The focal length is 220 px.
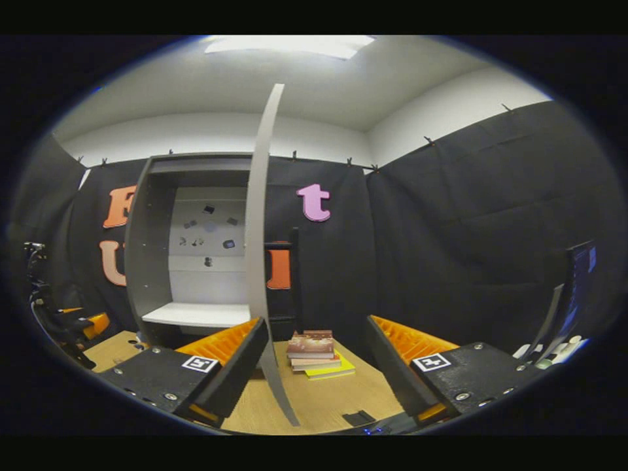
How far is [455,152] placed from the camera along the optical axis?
2.608 feet

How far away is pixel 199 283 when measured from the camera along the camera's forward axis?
768 mm

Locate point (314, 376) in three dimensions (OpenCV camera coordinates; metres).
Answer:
(0.000, 0.510, 0.520)

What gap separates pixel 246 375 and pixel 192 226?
34.69 inches

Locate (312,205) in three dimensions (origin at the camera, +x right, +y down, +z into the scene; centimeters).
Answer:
(-0.9, -18.8, 114.1)

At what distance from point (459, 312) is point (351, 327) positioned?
0.593 m

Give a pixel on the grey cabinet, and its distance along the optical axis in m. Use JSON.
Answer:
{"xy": [147, 261], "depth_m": 0.534}

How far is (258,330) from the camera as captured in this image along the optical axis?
4.92 inches

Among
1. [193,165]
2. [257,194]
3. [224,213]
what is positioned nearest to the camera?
[257,194]

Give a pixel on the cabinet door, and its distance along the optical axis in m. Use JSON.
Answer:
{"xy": [258, 248], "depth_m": 0.162}

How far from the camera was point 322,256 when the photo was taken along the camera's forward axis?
1091 mm

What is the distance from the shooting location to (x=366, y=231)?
120.6cm

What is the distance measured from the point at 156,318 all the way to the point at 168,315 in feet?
0.188

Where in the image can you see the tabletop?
(320, 402)

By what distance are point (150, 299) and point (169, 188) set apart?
1.643ft

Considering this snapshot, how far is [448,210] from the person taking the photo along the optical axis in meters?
0.838

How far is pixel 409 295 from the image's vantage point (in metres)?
0.995

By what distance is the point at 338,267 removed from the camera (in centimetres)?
110.3

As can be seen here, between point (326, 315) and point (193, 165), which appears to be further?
point (326, 315)

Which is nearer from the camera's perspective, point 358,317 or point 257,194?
point 257,194
